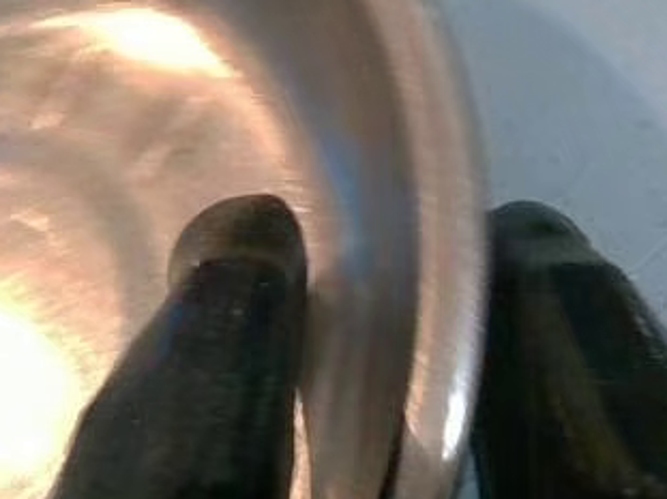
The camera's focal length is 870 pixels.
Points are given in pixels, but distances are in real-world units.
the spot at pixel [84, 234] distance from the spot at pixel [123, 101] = 23 mm
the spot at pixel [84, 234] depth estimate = 128 mm
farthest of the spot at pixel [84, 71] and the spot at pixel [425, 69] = The spot at pixel [84, 71]
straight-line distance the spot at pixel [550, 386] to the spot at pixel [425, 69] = 36 mm
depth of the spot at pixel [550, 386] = 70 mm
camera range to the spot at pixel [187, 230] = 115 mm
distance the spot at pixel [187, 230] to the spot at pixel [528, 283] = 51 mm
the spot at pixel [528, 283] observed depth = 81 mm
